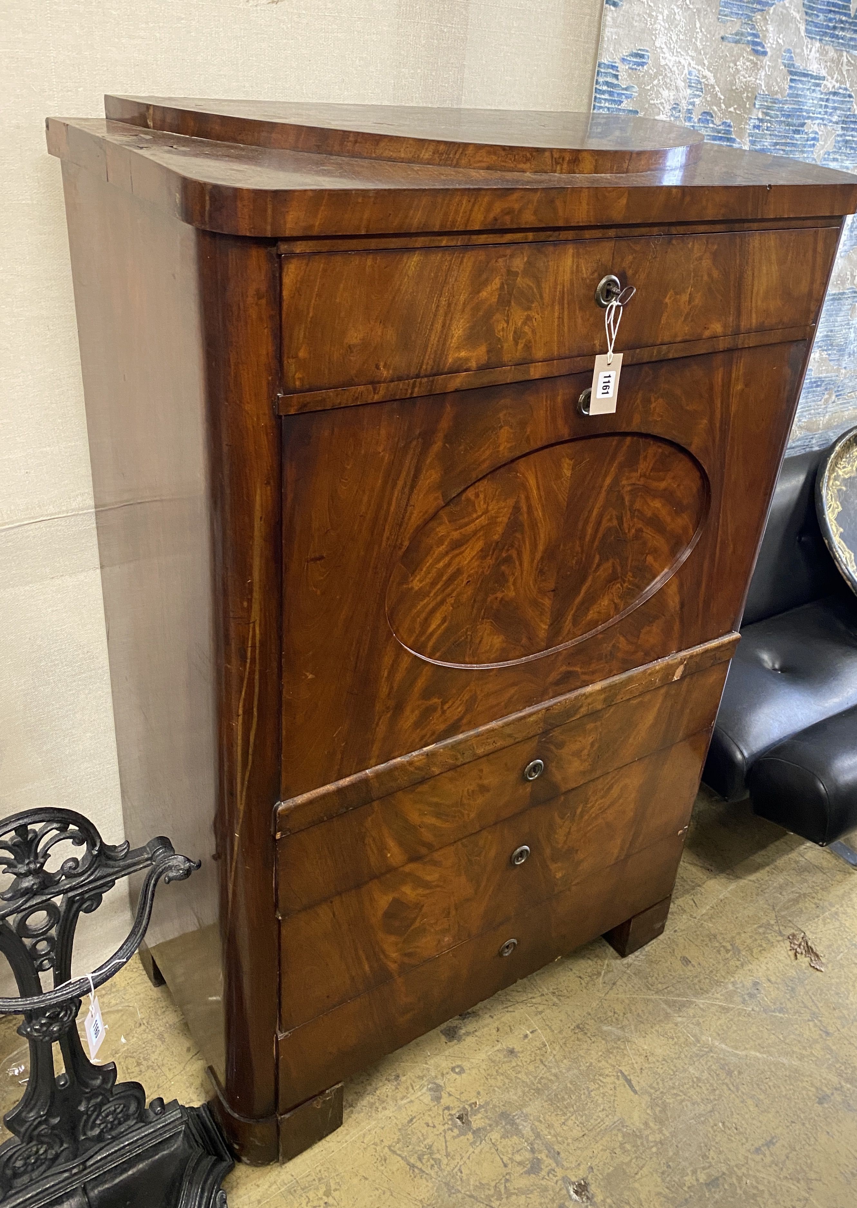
Work out how long the oval flame mahogany panel at column 547, row 550 is.
[A] 49 centimetres
[B] 24 centimetres
Answer: A
The oval flame mahogany panel at column 547, row 550 vs the upper drawer front at column 534, row 300, which is nearer the lens?
[A] the oval flame mahogany panel
[B] the upper drawer front
Answer: B
Check the length of the cabinet side panel at column 157, row 553.
[A] 121 centimetres
[B] 216 centimetres
Answer: A
Where along the depth axis is the lower drawer front at column 487, row 789, counting from the camera?
[A] 199 centimetres
[B] 54 centimetres
[C] 103 centimetres
Answer: A
Depth reading at the cabinet side panel at column 157, row 553?
[A] 100 centimetres
[B] 32 centimetres
[C] 178 centimetres
[D] 57 centimetres
Answer: C
